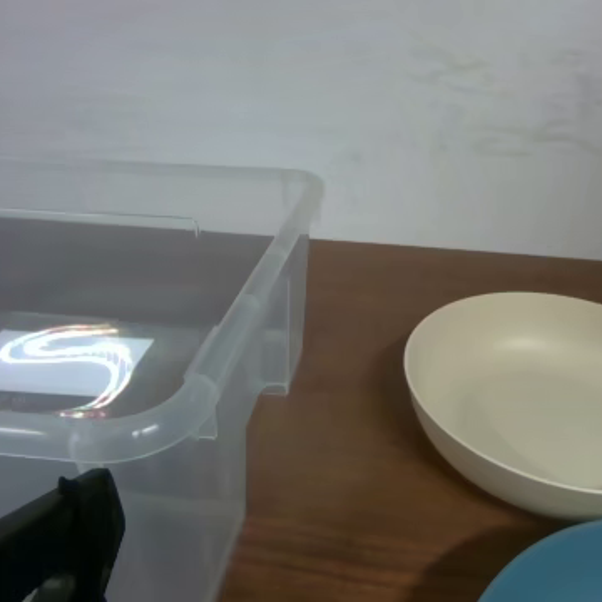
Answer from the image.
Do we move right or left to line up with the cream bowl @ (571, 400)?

right

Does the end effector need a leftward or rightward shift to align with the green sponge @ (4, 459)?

Not in view

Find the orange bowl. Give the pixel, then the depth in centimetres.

Not found

